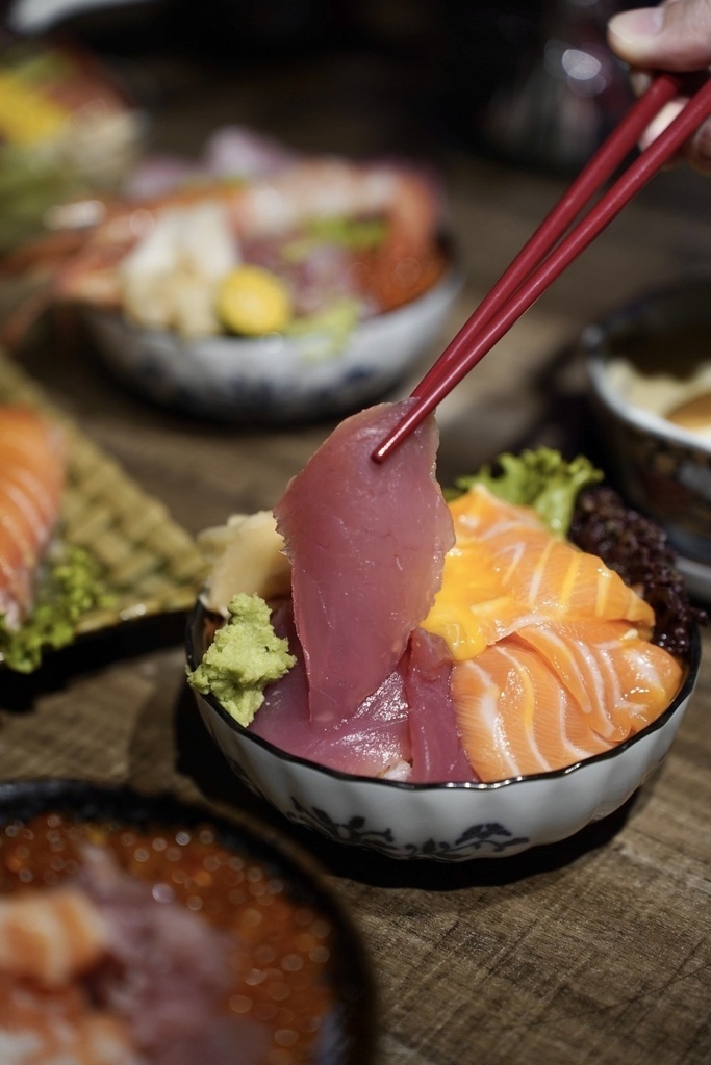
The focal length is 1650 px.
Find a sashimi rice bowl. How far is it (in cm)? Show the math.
Pixel: (443, 648)
Opposite edges: (192, 630), (695, 665)
Span in pixels = √((695 − 192)² + (665 − 630)²) = 504 px
Real span ≈ 13.3 cm
Distance from the camera = focal length × real span ÷ span in pixels = 1650 × 13.3 ÷ 504 = 43.5 cm
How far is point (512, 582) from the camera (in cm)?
45.4
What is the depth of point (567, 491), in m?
0.519
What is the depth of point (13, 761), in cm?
51.4
